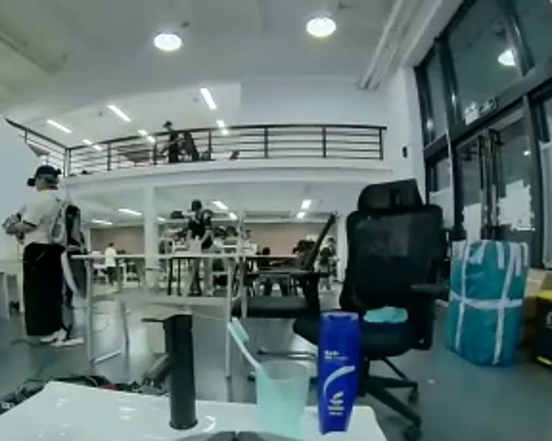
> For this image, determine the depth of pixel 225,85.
6270 millimetres from the camera.
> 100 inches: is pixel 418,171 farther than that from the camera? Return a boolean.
True
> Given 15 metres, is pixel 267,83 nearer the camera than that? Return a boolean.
True
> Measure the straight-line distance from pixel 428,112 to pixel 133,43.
Looks like 5804 millimetres.
